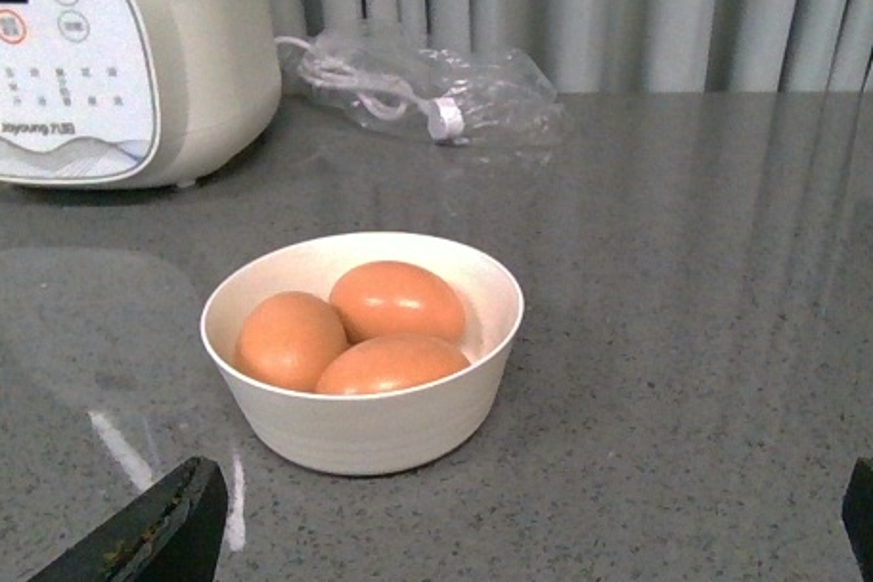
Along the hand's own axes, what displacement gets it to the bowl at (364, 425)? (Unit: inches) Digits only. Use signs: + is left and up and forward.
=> +1.5, -3.4, +4.7
